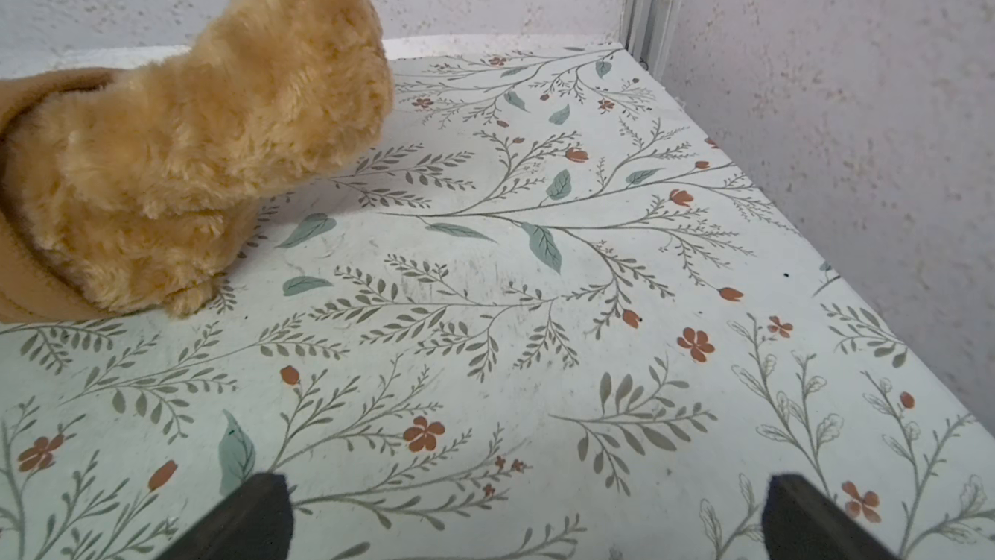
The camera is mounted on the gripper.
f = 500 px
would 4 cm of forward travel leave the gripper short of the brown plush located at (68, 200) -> Yes.
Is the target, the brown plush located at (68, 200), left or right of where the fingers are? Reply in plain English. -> Measured against the claw, the brown plush located at (68, 200) lies left.
